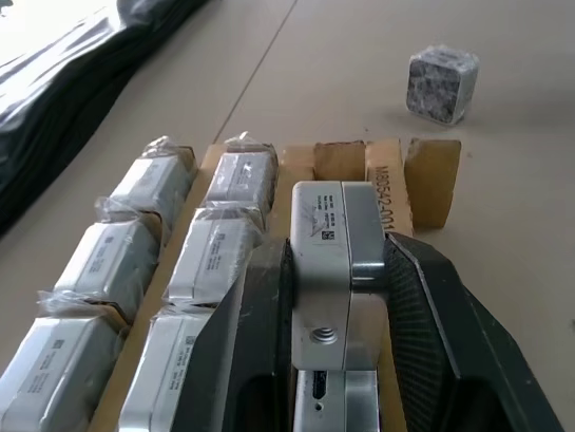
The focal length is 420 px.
Q1. I'm trying to figure out if the spot at pixel (60, 424) or the spot at pixel (236, 112) is closer to the camera. Which?
A1. spot at pixel (60, 424)

Q2. I'm trying to figure out if the spot at pixel (305, 262) or the spot at pixel (465, 75) is closer to the camera. Which?
A2. spot at pixel (305, 262)

Q3. I'm trying to figure out if the spot at pixel (231, 312) or the spot at pixel (7, 211) is closer to the camera. Which?
A3. spot at pixel (231, 312)

Q4. Depth reading at the spot at pixel (405, 355), in millimetres? Digits only.
A4. 80

Q5. Determine the distance from the spot at pixel (405, 355) to the spot at pixel (231, 312). Report lengths in millimetres. Digits only.
A5. 35

Q6. What is the Euclidean distance between the spot at pixel (465, 75) and the spot at pixel (7, 211), in millimetres? Digits only.
A6. 289

Q7. Length of the straight line joining the spot at pixel (236, 112) and the spot at pixel (305, 262), in millimetres? Digits only.
A7. 257

